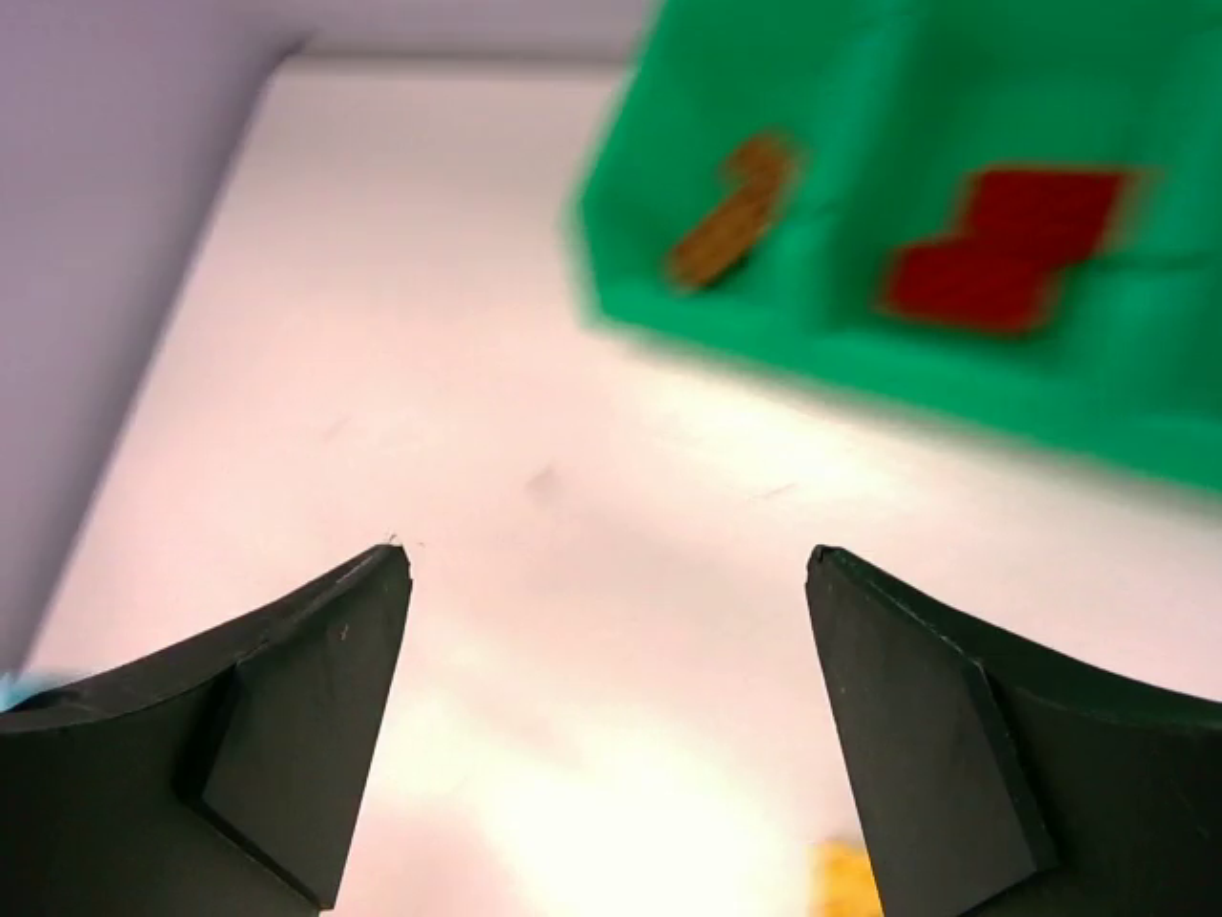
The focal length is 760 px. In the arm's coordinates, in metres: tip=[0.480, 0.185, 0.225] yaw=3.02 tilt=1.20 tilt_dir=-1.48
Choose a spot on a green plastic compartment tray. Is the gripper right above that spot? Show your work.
Green plastic compartment tray: at (902, 96)
Spot straight below the gripper: (852, 626)
Error right in the image ≈ 0.054 m
Error up in the image ≈ 0.225 m
Image right, in the arm's axes = (cos(yaw), sin(yaw)) = (cos(3.02), sin(3.02)) = (-0.993, 0.121)
Image up, in the arm's axes = (-sin(yaw), cos(yaw)) = (-0.121, -0.993)
Move = error right · image right + error up · image up = 0.054 · (-0.993, 0.121) + 0.225 · (-0.121, -0.993) = (-0.081, -0.217) m
New position = tip + move = (0.480, 0.185) + (-0.081, -0.217) = (0.399, -0.032) m
Length of the move = √((-0.081)² + (-0.217)²) = 0.232 m
Lined up (within 0.02 m)? 0.232 ≥ 0.02, so no
